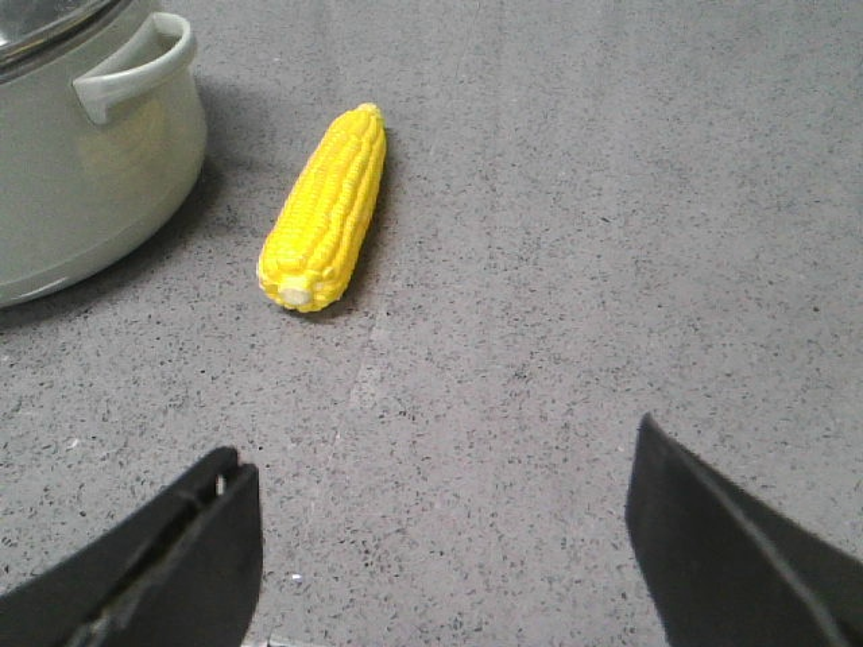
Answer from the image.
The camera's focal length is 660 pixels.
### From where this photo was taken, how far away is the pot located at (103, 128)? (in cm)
I'd estimate 33.7 cm.

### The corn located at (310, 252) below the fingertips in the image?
No.

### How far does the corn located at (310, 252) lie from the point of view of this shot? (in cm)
Roughly 34.4 cm.

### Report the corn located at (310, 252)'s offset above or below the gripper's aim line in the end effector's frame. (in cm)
You'd move 2.3 cm down.

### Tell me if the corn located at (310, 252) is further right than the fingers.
no

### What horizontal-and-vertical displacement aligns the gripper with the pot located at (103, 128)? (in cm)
16.8 cm left and 3.7 cm up, roughly.

